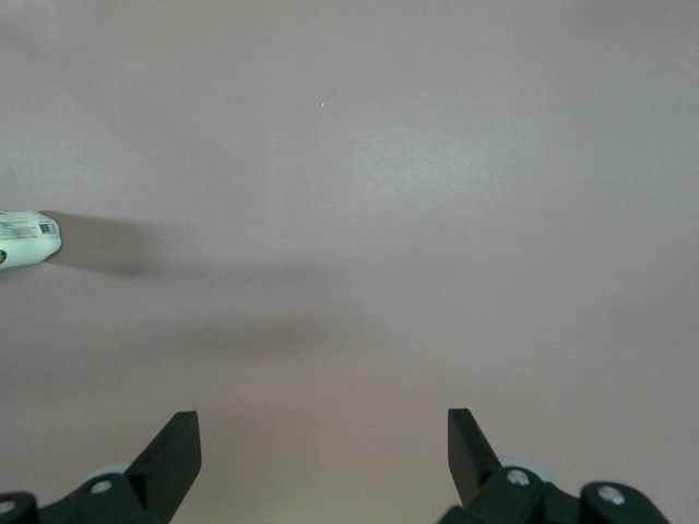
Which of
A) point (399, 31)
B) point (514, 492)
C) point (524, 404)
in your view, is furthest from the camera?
point (524, 404)

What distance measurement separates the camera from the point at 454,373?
634mm

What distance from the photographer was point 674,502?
66.6cm

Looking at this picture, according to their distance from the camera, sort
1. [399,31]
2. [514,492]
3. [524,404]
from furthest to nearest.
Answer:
[524,404] → [399,31] → [514,492]

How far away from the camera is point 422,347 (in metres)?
0.628

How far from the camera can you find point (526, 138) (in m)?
0.595

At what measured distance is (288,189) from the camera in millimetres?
598

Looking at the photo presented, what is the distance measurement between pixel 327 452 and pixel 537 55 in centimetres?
65.3

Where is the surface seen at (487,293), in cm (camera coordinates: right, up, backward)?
(19.9, -4.3, -62.0)

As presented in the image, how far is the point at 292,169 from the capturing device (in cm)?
59.4

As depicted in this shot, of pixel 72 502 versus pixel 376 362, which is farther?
pixel 376 362

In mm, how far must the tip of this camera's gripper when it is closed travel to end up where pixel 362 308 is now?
456

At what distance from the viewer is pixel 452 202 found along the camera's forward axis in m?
0.604

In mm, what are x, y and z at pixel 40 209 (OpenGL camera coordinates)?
(-441, 78, -594)

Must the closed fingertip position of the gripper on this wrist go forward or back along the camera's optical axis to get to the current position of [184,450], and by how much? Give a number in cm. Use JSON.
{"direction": "back", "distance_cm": 2.5}

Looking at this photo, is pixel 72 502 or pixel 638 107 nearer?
pixel 72 502

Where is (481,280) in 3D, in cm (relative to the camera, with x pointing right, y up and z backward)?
(18.9, -2.4, -61.8)

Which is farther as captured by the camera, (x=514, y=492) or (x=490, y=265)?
(x=490, y=265)

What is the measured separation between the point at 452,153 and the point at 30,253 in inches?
22.74

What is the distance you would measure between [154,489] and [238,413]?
55.4 centimetres

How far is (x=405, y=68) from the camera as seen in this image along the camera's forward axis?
0.581 metres

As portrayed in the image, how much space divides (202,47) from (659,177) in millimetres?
669

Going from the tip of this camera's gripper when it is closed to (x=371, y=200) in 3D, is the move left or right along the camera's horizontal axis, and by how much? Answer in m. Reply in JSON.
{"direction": "right", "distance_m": 0.039}

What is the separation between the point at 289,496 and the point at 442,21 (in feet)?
2.403

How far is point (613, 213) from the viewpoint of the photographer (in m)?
0.609

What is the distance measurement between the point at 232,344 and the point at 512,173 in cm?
47.6

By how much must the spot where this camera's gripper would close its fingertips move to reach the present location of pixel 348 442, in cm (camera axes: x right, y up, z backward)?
(0.6, -21.4, -48.0)
